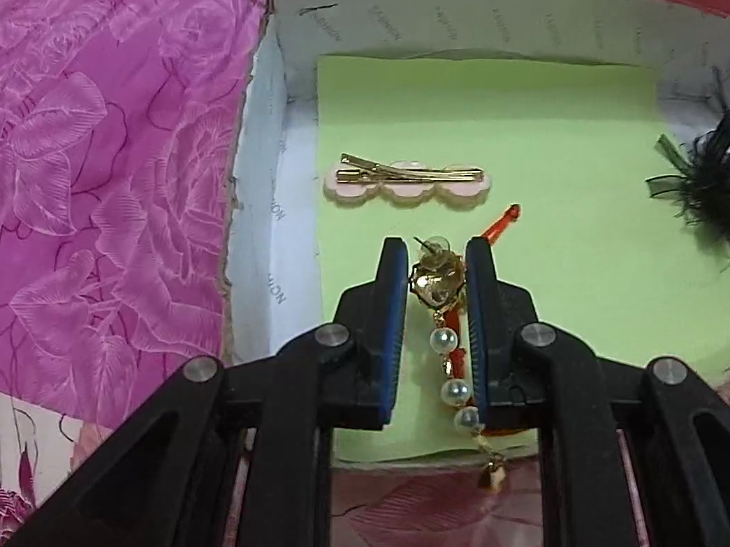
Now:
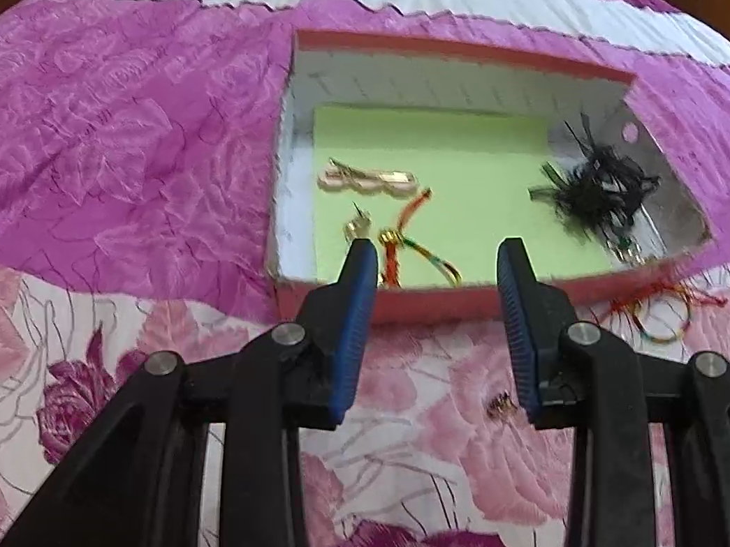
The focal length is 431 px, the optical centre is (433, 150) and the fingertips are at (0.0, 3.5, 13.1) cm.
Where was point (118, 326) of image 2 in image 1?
[41, 458]
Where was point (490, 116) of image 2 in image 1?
[586, 65]
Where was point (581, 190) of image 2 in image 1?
[711, 178]
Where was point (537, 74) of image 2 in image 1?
[657, 3]
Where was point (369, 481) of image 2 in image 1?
out of view
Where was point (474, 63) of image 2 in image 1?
out of view
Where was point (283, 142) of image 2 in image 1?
[259, 123]
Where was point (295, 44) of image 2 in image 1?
out of view
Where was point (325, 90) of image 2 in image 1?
[331, 33]
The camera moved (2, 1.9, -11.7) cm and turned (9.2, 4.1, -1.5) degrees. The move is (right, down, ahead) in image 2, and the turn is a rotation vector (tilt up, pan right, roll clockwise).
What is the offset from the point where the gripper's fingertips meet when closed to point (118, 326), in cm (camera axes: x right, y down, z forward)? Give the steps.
Same point in image 1: (41, 458)
Lens distortion: too large to triangulate
Depth ≈ 15.6 cm
Right of the camera ≈ -15.5 cm
Down from the camera ≈ 8.7 cm
Offset = (right, down, depth) - fingertips = (-15.5, 8.7, 15.6) - (0.0, 3.5, 13.1) = (-15.5, 5.2, 2.5) cm
Between the fingers? no
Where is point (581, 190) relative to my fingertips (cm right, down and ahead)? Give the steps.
Same point in image 1: (711, 178)
Lens distortion: too large to triangulate
Depth ≈ 30.0 cm
Right of the camera ≈ 10.8 cm
Down from the camera ≈ 3.0 cm
Offset = (right, down, depth) - fingertips = (10.8, 3.0, 30.0) - (0.0, 3.5, 13.1) = (10.8, -0.5, 16.9) cm
Between the fingers? no
